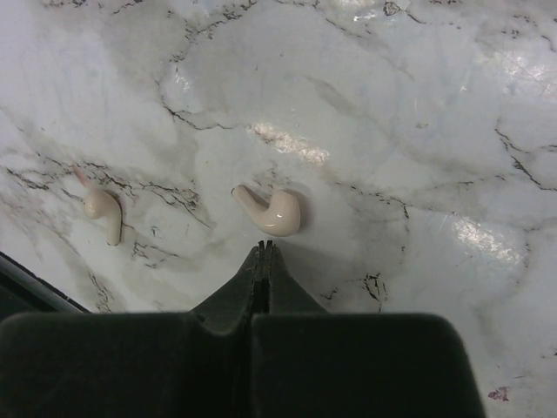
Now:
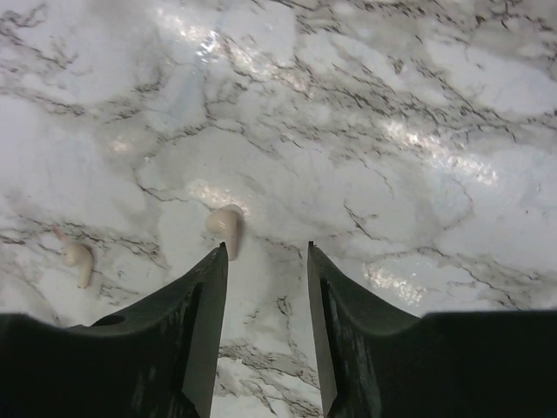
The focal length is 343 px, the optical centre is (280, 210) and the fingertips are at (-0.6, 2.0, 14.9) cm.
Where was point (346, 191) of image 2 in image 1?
[504, 101]
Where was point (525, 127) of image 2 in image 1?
out of view
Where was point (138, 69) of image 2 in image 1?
out of view
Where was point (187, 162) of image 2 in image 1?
[230, 65]
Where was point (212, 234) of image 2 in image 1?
[270, 178]
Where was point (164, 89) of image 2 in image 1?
out of view
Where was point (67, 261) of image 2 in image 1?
[87, 212]
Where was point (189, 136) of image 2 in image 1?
[231, 21]
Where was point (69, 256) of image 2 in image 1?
[89, 206]
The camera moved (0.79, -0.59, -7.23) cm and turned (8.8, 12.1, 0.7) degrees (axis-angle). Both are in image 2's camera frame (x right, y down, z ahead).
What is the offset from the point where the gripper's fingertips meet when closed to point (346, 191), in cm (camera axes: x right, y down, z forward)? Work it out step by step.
In image 1: (504, 101)
Lens distortion: small
With the camera's turn undone = (504, 101) rotated by (-8.8, -12.1, -0.7) degrees = (406, 163)
Disparity in x = 406 − 346 = 60 px
Pixels from centre = 406 − 280 = 126 px
Depth = (focal length × move right − pixels from centre × move ahead) ÷ disparity = (343 × 0.79 − 126 × (-7.23)) ÷ 60 = (270.97 − (-910.98)) ÷ 60 = 1181.95 ÷ 60 = 19.7 cm
Right of the camera = (x − centre x) × depth ÷ focal length = (346 − 280) × 19.7 ÷ 343 = 3.8 cm
Down from the camera = (y − centre y) × depth ÷ focal length = (191 − 210) × 19.7 ÷ 343 = -1.1 cm
From the fingertips = (right, down, depth) − fingertips = (3.8, -1.1, 19.7) − (-0.6, 2.0, 14.9) = (4.4, -3.1, 4.8) cm
If I closed now, would that point be between the fingertips? no
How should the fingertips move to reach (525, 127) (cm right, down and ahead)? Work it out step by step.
In image 1: out of view, so can't triangulate
Depth by eye ≈ 17.5 cm
Right of the camera ≈ 12.7 cm
Down from the camera ≈ -4.3 cm
From the fingertips = (right, down, depth) − fingertips = (12.7, -4.3, 17.5) − (-0.6, 2.0, 14.9) = (13.3, -6.3, 2.6) cm
If I closed now, would that point be between the fingertips? no
